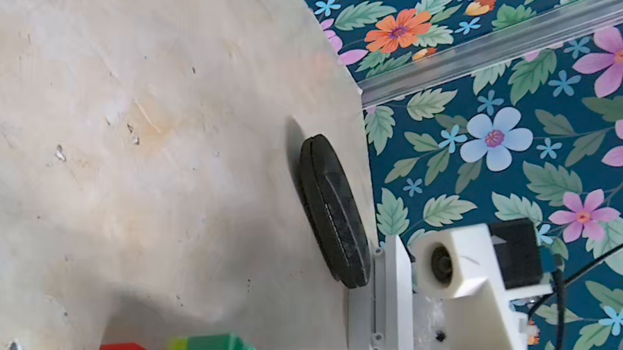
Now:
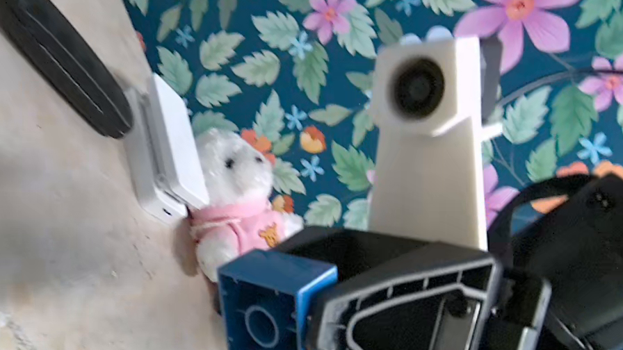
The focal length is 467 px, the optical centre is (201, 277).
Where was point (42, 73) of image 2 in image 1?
[311, 220]
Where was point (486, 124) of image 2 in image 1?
moved
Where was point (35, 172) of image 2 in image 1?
[293, 317]
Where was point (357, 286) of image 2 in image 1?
moved
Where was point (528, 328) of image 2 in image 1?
moved
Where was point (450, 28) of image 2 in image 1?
out of view
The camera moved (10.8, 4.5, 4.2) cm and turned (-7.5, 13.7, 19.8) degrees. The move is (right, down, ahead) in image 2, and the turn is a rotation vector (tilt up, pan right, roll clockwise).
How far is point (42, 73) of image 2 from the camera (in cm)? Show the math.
In image 1: (311, 220)
Lens distortion: small, but non-square pixels can throw off triangulation
Depth by eye ≈ 41.9 cm
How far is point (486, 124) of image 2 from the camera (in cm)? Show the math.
In image 1: it moved, so can't triangulate
Depth by eye ≈ 16.8 cm
